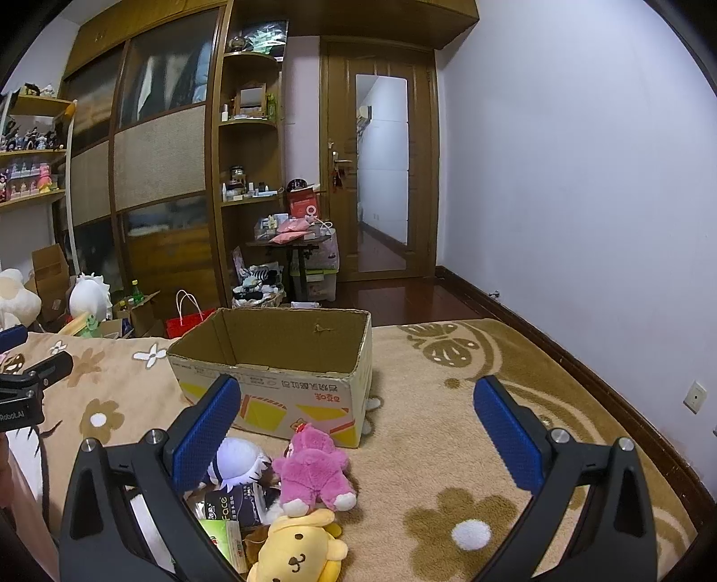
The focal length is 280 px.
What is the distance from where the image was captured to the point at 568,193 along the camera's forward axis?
34.52 inches

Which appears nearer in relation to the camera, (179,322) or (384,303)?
(179,322)

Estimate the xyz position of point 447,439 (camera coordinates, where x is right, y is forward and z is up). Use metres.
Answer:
(0.104, 0.283, -0.167)

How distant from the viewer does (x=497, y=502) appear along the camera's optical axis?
19.3cm

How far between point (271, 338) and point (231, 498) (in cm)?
25.4

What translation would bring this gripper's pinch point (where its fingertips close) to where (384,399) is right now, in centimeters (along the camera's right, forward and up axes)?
(3.5, 23.0, -10.2)

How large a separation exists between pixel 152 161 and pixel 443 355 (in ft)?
5.272

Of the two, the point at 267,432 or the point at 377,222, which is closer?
the point at 267,432

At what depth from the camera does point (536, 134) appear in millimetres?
961

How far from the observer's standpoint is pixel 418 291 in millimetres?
2023

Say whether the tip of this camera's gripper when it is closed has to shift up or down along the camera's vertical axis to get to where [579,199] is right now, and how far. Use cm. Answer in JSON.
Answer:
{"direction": "up", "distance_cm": 44.4}

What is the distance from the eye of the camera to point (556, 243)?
3.305 feet

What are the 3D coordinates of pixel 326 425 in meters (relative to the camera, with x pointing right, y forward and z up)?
(-0.034, 0.274, -0.137)

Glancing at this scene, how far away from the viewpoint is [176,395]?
35.6 cm

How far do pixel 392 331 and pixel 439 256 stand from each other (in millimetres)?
1816

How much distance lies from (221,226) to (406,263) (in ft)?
4.765

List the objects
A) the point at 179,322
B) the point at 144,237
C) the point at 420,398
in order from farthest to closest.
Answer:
the point at 144,237 → the point at 179,322 → the point at 420,398

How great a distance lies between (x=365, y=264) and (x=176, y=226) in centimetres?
141.6

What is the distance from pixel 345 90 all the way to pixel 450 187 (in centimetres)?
108.0

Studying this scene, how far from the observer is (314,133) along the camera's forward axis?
5.517ft

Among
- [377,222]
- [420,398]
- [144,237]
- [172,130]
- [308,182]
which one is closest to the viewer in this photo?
[420,398]

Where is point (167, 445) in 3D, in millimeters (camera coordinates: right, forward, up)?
(-54, 56, -42)

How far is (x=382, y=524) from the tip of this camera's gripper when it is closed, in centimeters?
18.7

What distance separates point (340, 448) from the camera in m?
0.286

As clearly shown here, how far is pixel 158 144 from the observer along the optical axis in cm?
101.5

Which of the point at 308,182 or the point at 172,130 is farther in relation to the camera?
the point at 308,182

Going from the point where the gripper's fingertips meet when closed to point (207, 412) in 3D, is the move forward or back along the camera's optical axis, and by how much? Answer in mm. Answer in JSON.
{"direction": "back", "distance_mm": 54}
